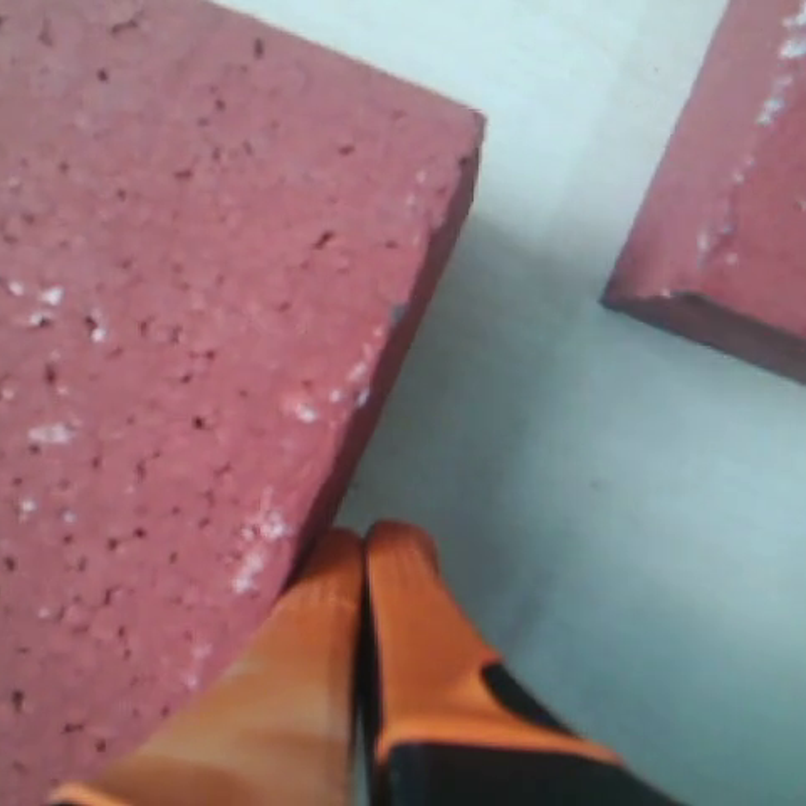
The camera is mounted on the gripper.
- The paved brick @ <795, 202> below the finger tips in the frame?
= no
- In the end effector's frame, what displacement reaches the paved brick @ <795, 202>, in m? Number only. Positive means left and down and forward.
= (-0.054, -0.055, 0.004)
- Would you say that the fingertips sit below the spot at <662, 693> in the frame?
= no
